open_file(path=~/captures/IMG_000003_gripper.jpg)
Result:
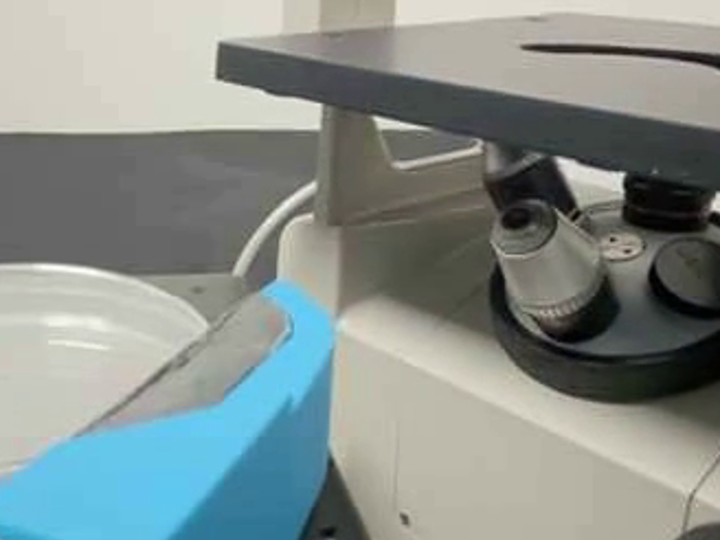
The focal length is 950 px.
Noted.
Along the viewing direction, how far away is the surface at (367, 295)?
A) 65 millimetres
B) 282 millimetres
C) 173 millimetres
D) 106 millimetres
B) 282 millimetres
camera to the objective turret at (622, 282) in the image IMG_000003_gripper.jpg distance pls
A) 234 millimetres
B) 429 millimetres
A) 234 millimetres
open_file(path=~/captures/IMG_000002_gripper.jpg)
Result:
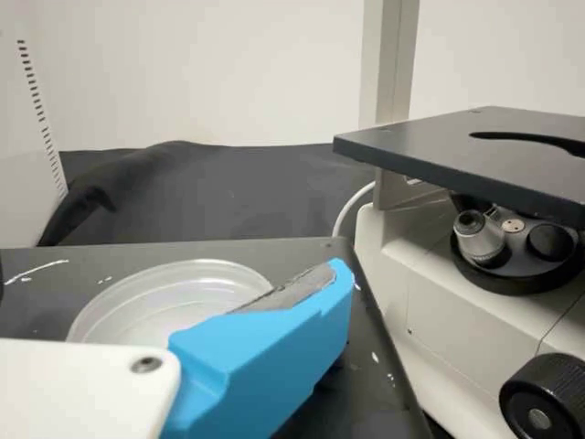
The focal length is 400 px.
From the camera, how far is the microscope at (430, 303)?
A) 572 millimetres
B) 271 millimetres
B) 271 millimetres
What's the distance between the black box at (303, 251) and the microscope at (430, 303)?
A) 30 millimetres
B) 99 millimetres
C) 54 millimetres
B) 99 millimetres
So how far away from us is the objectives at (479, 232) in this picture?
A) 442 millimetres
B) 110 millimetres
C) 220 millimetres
C) 220 millimetres
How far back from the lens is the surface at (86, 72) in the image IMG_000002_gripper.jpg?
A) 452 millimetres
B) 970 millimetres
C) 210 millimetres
B) 970 millimetres
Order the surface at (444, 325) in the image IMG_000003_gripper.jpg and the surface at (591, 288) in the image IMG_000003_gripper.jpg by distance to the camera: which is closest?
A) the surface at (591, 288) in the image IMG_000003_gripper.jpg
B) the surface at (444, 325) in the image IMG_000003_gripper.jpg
A) the surface at (591, 288) in the image IMG_000003_gripper.jpg
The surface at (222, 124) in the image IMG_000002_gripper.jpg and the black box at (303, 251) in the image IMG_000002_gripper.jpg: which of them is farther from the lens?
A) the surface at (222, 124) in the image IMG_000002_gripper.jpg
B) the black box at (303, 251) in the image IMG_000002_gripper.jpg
A) the surface at (222, 124) in the image IMG_000002_gripper.jpg
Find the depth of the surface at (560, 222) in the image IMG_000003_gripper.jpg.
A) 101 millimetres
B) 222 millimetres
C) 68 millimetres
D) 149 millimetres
B) 222 millimetres
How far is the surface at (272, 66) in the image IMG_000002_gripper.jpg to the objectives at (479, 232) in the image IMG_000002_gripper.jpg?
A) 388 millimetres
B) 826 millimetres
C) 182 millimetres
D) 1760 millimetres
B) 826 millimetres
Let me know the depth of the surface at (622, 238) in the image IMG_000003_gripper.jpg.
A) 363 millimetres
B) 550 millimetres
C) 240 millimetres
C) 240 millimetres
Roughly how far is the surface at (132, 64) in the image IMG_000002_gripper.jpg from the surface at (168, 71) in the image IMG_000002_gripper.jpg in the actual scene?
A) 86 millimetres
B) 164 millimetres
A) 86 millimetres
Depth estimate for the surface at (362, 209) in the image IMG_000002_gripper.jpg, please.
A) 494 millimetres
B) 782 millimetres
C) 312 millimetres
C) 312 millimetres
